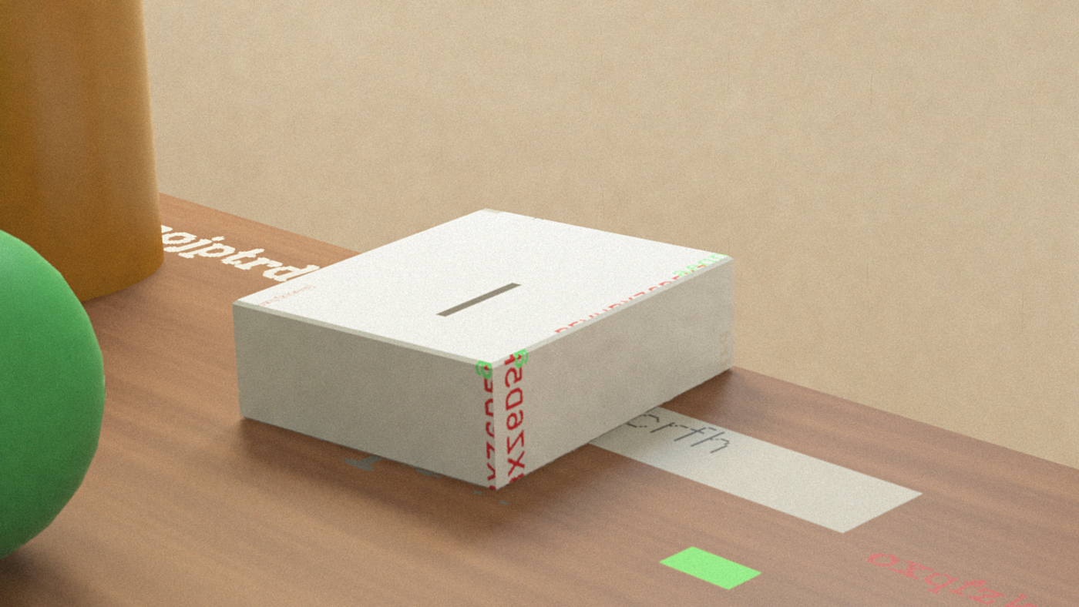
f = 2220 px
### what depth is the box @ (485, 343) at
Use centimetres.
44 centimetres

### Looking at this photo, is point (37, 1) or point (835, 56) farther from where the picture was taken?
point (835, 56)

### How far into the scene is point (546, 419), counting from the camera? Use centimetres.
45 centimetres

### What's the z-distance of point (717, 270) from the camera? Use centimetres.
49 centimetres

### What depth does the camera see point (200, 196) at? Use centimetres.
109 centimetres

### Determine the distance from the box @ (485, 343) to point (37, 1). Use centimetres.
16 centimetres

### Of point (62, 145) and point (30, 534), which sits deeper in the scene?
point (62, 145)

